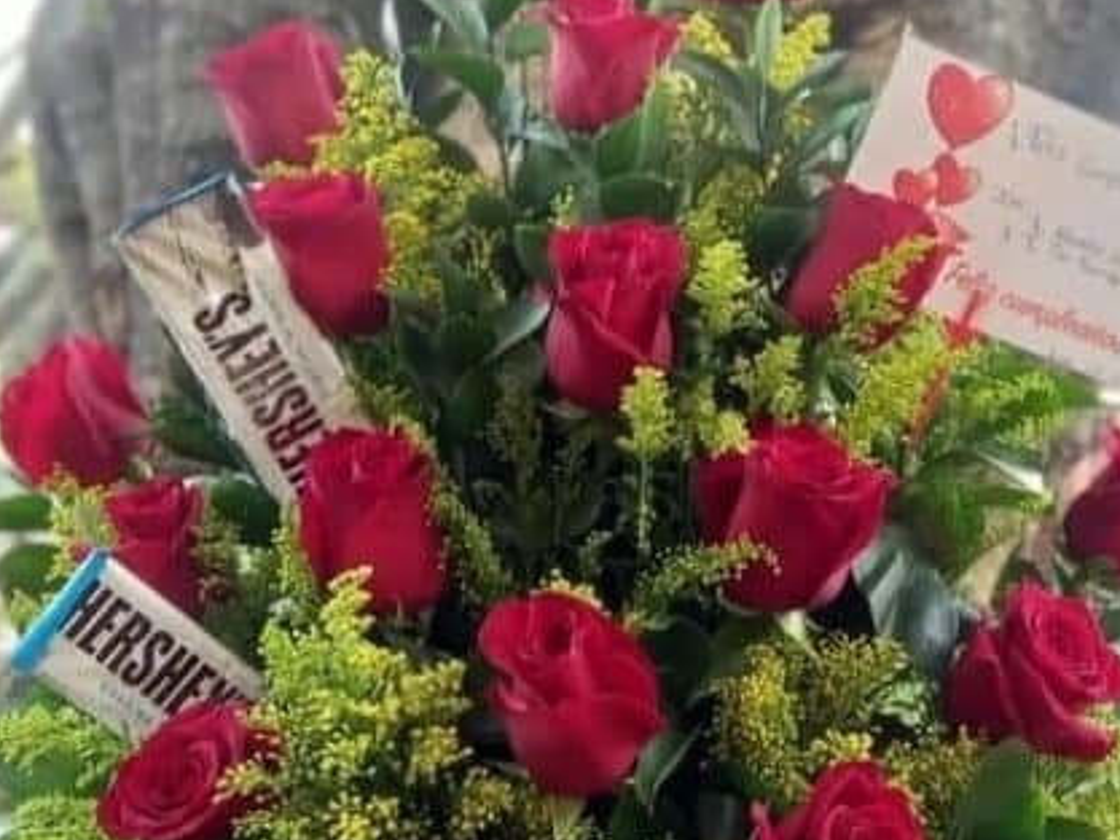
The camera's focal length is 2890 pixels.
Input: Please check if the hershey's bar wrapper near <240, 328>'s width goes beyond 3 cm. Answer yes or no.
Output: Yes.
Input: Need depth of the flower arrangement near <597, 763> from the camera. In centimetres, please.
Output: Its depth is about 103.5 cm.
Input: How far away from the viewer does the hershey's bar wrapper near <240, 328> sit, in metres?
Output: The camera is 1.169 m from the hershey's bar wrapper near <240, 328>.
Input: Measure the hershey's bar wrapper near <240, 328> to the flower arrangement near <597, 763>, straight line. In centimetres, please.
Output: Close to 25.7 cm.
